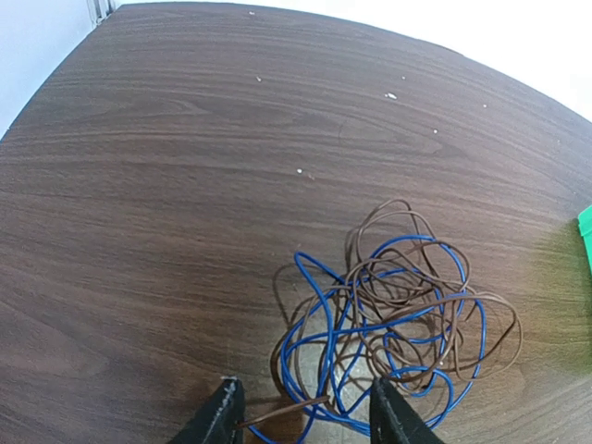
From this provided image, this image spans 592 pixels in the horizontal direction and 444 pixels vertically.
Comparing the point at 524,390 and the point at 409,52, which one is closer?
the point at 524,390

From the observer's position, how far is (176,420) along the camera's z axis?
12.5 cm

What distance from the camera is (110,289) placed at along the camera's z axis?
0.490 feet

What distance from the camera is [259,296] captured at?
164 millimetres

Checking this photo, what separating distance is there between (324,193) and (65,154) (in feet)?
0.66

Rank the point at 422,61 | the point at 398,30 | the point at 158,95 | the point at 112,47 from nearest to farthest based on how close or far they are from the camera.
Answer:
the point at 158,95 < the point at 112,47 < the point at 422,61 < the point at 398,30

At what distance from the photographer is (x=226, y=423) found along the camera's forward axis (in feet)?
0.23

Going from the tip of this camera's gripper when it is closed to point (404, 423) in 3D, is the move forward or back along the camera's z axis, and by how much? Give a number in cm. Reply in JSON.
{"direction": "back", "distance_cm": 2.9}

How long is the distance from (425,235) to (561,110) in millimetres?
471

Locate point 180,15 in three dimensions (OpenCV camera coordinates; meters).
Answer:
(-0.155, -0.270, 0.305)

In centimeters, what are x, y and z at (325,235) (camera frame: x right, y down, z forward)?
(1.3, 0.3, 18.9)

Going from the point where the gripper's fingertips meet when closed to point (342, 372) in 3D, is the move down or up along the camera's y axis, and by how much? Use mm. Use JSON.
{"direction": "down", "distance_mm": 22}

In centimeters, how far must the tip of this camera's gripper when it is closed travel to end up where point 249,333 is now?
6.8

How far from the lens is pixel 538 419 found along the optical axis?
0.485ft

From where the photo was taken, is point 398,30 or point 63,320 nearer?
point 63,320

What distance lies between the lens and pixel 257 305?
16.2cm

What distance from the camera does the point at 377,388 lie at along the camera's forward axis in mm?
84

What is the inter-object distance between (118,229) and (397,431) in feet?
0.58

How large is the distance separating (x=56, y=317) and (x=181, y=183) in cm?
11.5

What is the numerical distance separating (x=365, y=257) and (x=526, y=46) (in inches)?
19.46

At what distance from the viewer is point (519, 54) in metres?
0.38

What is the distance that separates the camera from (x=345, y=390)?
0.15m

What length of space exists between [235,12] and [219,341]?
0.38 metres

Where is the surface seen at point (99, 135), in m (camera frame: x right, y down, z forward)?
(-0.158, -0.074, 0.198)

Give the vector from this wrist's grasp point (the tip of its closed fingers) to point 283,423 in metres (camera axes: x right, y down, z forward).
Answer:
(-0.011, 0.043, 0.041)

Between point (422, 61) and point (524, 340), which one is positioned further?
point (422, 61)

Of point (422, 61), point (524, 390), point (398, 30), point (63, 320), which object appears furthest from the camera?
point (398, 30)
